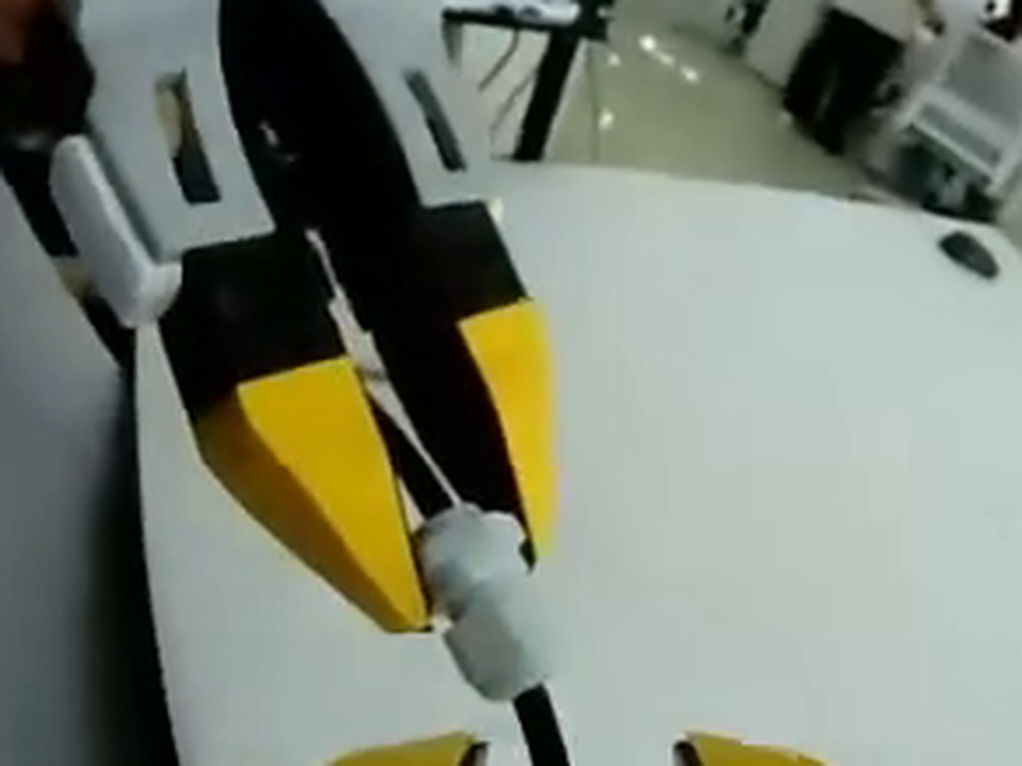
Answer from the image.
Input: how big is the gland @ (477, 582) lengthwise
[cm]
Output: 3.4 centimeters
